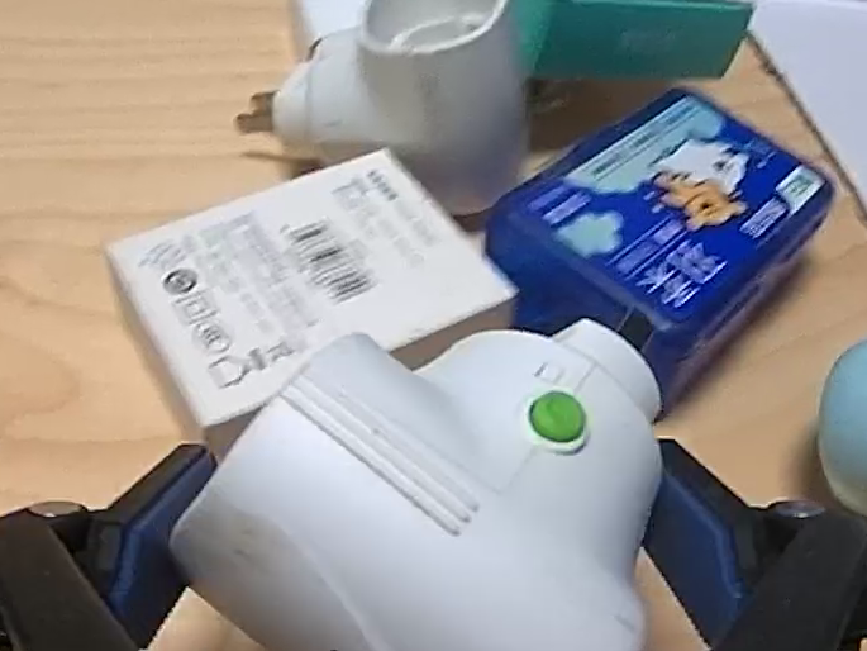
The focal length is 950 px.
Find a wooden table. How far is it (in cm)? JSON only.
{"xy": [27, 90], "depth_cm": 25.0}
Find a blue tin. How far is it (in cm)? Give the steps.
Pixel: (667, 223)
Endpoints: (545, 167), (761, 306)
Size in pixels = √((761 − 545)² + (306 − 167)²) = 257 px
Physical size ≈ 5.5 cm
Depth = focal length × physical size / size in pixels = 950 × 5.5 / 257 = 20.3 cm
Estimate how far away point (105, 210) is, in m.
0.219
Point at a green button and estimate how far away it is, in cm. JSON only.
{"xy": [557, 417], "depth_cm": 12.4}
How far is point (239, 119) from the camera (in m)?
0.234
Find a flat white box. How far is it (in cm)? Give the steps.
Pixel: (304, 269)
Endpoints: (141, 345), (449, 218)
Size in pixels = √((449 − 141)² + (345 − 218)²) = 333 px
Physical size ≈ 6.7 cm
Depth = focal length × physical size / size in pixels = 950 × 6.7 / 333 = 19.1 cm
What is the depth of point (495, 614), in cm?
10.7
